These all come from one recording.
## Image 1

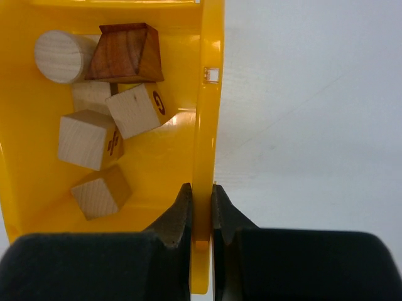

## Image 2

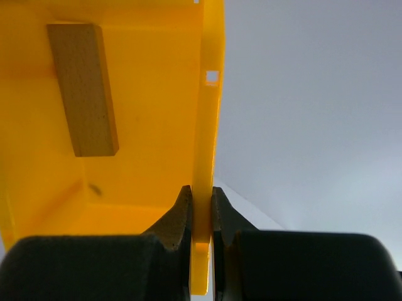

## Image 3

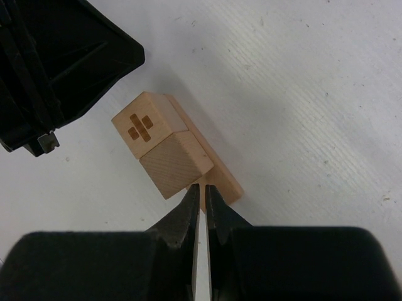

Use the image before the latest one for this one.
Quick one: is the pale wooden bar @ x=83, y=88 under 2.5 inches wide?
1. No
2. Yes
2
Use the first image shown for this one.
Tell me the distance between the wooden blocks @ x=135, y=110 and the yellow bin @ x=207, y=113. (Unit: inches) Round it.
3 inches
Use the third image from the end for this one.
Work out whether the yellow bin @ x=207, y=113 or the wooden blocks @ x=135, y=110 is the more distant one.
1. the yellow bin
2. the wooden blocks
2
